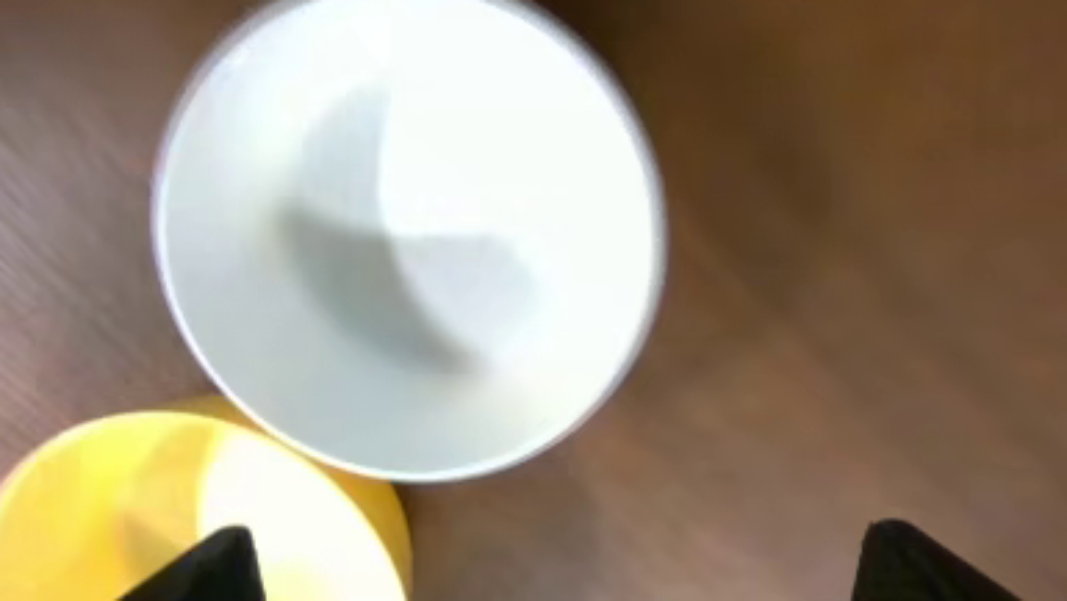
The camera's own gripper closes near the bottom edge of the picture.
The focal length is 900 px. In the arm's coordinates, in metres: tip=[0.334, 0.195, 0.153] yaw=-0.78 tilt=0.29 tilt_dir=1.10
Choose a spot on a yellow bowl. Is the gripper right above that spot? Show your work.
Yellow bowl: pixel (145, 477)
Spot straight below the gripper: (613, 311)
Gap right in the image ≈ -0.147 m
Gap up in the image ≈ -0.071 m
Image right, in the arm's axes = (cos(yaw), sin(yaw)) = (cos(-0.78), sin(-0.78)) = (0.711, -0.703)
Image up, in the arm's axes = (-sin(yaw), cos(yaw)) = (0.703, 0.711)
Move = gap right · image right + gap up · image up = -0.147 · (0.711, -0.703) + (-0.071) · (0.703, 0.711) = (-0.154, 0.053) m
New position = tip + move = (0.334, 0.195) + (-0.154, 0.053) = (0.180, 0.248) m
Distance to move = √((-0.154)² + 0.053²) = 0.163 m
Lined up (within 0.02 m)? 0.163 ≥ 0.02, so no
